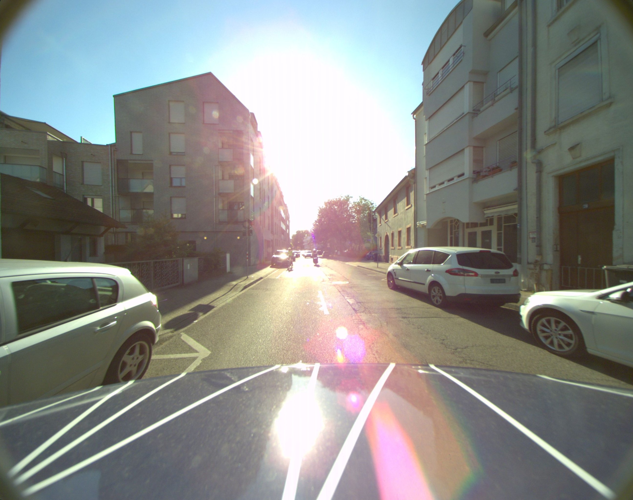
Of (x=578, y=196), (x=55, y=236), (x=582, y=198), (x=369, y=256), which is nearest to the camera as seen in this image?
(x=578, y=196)

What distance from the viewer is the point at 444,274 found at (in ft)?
18.4

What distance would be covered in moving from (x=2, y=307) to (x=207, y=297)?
686cm

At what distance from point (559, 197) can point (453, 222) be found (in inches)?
246

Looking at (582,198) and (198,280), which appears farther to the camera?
(198,280)

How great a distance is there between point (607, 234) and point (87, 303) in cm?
1013

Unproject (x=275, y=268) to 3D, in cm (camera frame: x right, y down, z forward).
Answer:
(-389, 149, 2069)

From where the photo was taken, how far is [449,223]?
1315 cm

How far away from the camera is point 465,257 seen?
532 centimetres

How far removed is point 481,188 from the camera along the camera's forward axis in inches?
356

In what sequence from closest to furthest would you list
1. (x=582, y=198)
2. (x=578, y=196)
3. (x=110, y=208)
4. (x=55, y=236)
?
(x=578, y=196)
(x=582, y=198)
(x=55, y=236)
(x=110, y=208)

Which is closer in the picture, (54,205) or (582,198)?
(582,198)

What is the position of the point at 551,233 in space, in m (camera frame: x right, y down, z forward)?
(6.97, -0.57, 6.63)

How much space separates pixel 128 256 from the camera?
13662 mm

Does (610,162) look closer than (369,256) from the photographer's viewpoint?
Yes

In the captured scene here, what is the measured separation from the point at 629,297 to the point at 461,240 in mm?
9109

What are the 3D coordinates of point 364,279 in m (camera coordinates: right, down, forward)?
(2.51, 1.46, 11.96)

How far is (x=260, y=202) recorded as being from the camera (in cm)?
2557

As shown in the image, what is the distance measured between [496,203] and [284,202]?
51873 millimetres

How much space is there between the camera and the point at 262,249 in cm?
2614

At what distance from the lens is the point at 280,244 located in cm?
4713

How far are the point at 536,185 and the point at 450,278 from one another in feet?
15.8

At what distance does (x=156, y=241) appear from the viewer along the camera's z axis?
12.2 metres
